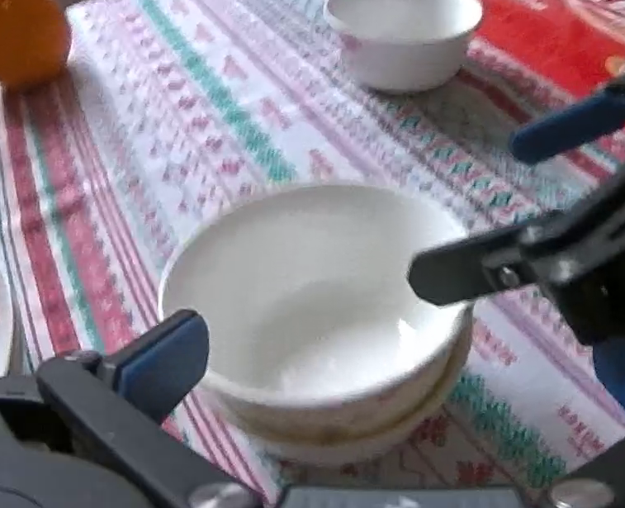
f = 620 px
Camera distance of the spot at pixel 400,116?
roughly 15.4 inches
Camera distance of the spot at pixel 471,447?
roughly 9.3 inches
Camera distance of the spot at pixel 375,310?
roughly 9.8 inches
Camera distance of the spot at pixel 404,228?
roughly 9.4 inches
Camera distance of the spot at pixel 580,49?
roughly 18.2 inches
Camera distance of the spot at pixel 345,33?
roughly 14.6 inches
